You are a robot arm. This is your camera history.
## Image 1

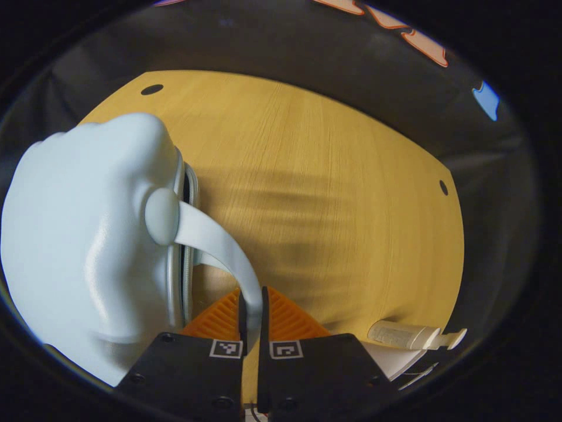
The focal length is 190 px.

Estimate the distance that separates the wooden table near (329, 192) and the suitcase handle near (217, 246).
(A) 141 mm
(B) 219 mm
(B)
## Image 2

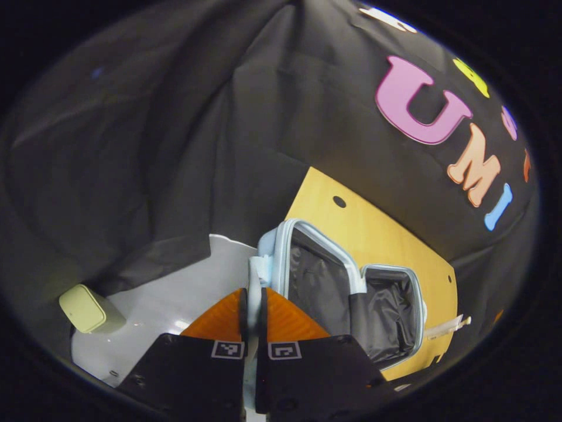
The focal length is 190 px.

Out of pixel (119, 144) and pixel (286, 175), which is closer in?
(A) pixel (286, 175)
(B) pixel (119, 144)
(B)
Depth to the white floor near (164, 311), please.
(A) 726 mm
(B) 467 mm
(A)
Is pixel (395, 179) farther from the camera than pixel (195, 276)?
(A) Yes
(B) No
(B)
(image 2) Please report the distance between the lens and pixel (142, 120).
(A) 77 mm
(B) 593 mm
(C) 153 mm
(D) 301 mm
(D)
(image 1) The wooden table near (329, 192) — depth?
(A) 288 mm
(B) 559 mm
(A)
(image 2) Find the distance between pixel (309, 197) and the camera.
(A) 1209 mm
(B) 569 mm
(B)
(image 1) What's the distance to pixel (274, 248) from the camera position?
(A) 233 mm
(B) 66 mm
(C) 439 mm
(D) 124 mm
(A)
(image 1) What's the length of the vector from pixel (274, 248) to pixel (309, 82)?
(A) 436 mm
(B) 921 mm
(A)
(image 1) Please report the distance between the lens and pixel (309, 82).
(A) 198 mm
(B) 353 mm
(B)
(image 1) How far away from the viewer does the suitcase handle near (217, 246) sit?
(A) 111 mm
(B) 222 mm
(A)
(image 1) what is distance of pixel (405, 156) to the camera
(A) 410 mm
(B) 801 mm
(A)
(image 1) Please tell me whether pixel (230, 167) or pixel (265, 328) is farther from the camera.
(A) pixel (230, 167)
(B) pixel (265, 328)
(A)
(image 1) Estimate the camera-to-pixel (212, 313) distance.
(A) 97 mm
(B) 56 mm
(A)
